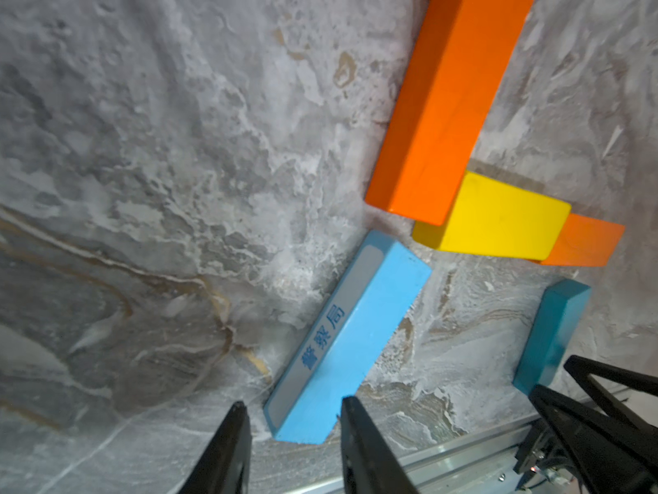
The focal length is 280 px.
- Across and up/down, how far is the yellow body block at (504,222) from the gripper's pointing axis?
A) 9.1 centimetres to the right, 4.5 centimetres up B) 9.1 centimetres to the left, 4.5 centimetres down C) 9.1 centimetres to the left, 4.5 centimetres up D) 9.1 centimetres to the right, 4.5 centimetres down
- A
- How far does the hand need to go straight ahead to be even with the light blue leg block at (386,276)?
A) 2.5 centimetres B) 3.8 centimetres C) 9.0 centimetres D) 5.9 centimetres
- A
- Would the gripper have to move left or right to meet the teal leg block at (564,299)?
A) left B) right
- B
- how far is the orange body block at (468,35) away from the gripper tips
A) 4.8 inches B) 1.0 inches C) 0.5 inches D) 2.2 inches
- A
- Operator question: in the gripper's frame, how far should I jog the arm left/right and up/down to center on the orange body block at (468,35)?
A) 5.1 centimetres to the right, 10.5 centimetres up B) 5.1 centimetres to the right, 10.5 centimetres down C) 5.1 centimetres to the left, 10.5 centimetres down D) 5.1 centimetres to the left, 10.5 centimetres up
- A
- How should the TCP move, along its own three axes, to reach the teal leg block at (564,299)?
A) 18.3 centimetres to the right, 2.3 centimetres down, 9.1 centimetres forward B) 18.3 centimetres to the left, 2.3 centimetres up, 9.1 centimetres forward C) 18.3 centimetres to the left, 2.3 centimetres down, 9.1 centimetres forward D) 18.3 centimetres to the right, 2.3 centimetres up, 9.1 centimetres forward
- A
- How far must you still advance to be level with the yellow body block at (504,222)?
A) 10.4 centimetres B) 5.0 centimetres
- B
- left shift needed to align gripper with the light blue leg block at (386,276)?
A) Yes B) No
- B
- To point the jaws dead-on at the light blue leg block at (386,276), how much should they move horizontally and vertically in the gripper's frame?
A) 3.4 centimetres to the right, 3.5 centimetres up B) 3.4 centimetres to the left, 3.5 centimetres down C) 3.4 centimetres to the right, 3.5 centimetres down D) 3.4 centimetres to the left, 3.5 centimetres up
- A
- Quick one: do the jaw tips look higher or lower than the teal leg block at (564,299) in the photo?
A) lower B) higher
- A
